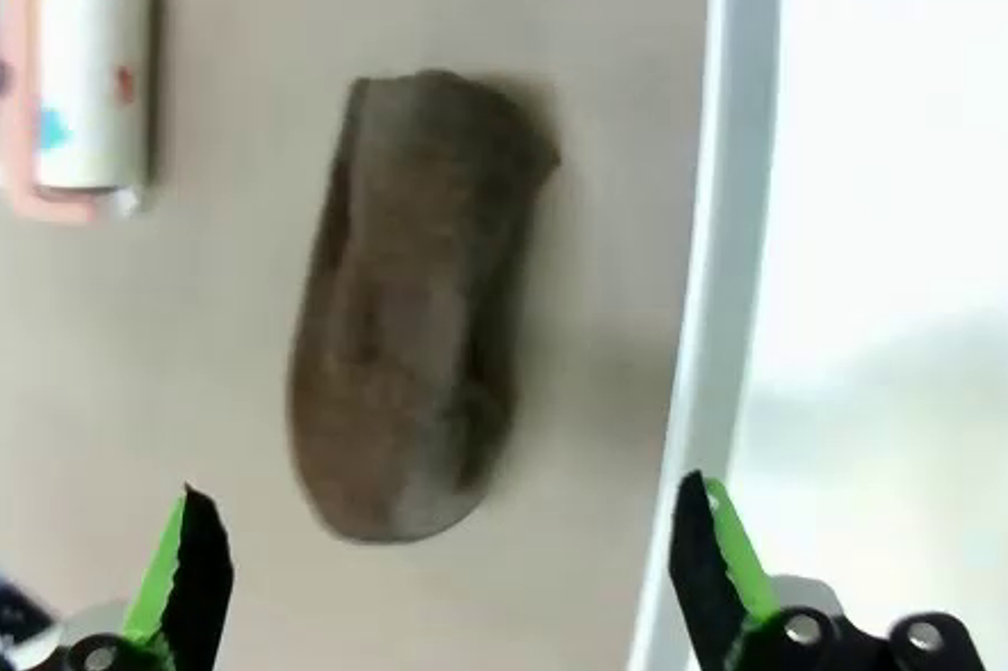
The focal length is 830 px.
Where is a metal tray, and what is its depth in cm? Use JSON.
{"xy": [908, 382], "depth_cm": 22.3}
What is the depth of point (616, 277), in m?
0.278
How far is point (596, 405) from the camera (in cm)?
28.7
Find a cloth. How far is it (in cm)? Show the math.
Pixel: (402, 348)
Opposite edges: (372, 539), (457, 77)
Span in pixels = sqrt((457 - 372)^2 + (539 - 77)^2) = 470 px
Real span ≈ 16.2 cm
Depth = focal length * real span / span in pixels = 830 * 16.2 / 470 = 28.6 cm
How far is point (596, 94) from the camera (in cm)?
27.4
